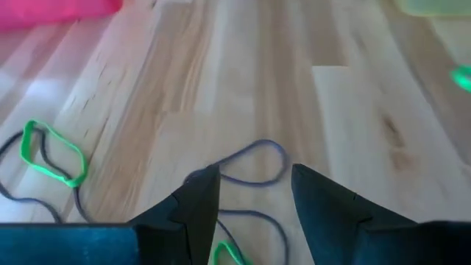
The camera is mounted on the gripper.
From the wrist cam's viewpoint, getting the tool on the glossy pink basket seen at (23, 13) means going up.
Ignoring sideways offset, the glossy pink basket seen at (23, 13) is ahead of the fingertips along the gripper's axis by 7.6 inches.
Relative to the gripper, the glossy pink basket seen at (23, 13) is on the left.
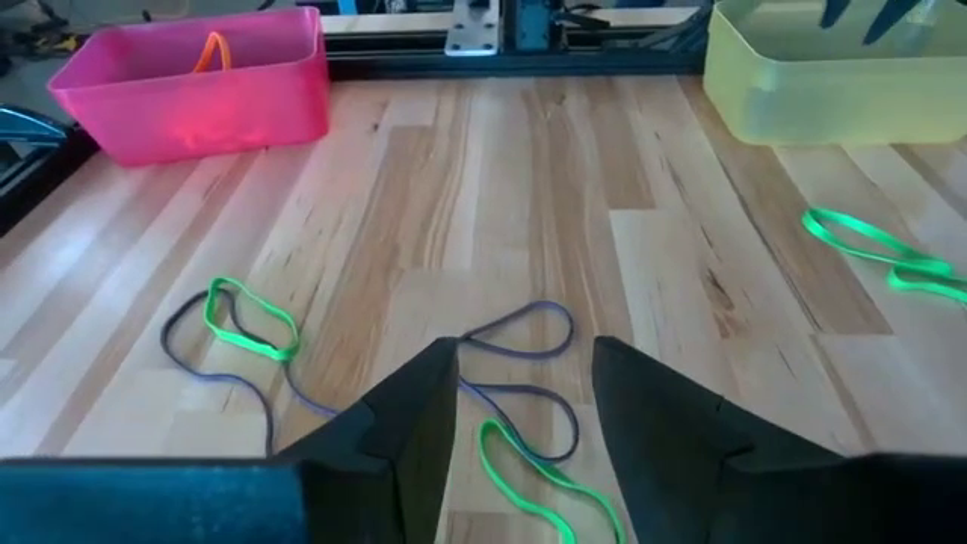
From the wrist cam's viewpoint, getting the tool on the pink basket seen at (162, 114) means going up.
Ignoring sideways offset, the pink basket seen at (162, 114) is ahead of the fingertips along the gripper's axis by 10.8 inches.
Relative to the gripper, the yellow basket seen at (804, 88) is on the right.
